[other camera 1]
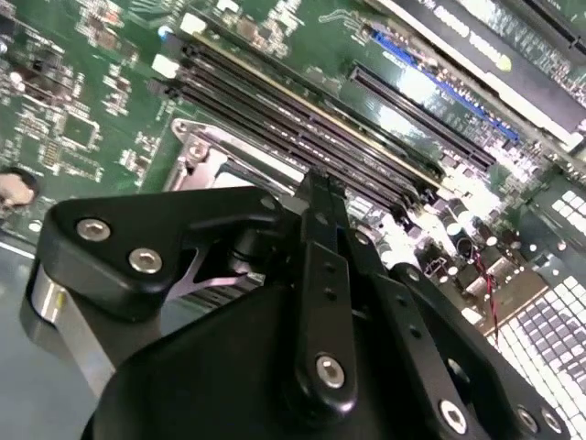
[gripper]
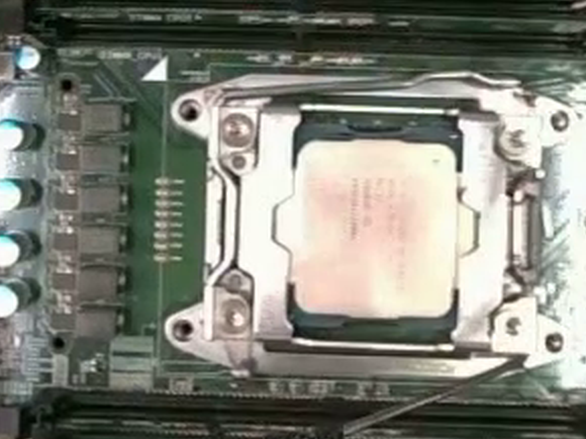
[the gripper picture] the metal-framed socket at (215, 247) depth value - 20.2 cm.
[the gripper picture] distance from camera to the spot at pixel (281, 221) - 19.9 cm.
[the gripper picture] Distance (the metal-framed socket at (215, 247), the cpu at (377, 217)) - 4.1 cm.
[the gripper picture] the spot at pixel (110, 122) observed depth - 19.6 cm.
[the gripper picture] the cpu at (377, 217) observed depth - 19.8 cm.
